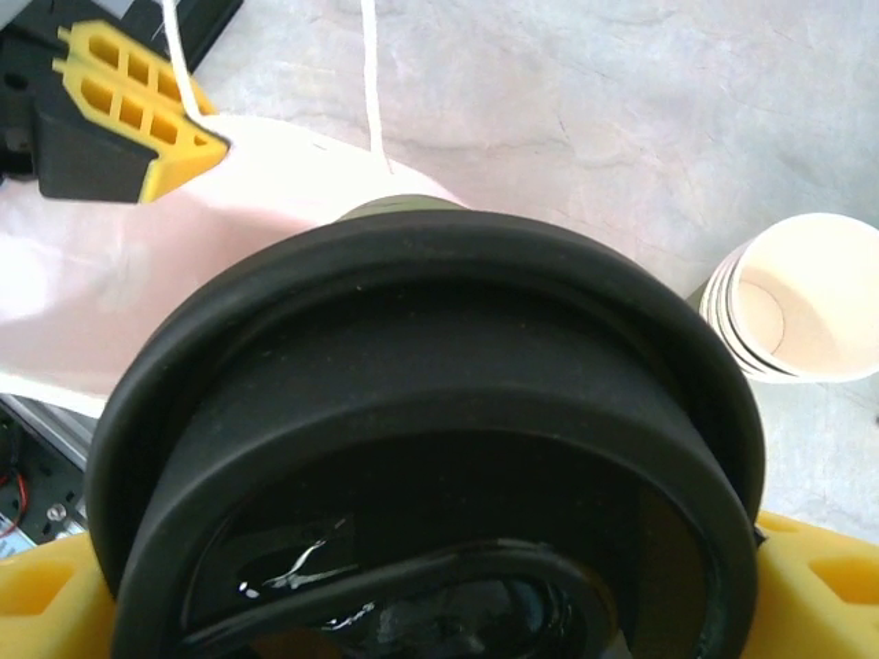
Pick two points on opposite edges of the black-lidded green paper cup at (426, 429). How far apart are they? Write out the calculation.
True size ~ 8.0 cm
Edge pixels: (96, 429), (761, 429)
Apparent size = 761 - 96 = 665 px
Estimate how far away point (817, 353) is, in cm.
29.0
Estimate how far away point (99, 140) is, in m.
0.182
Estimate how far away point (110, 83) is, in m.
0.187
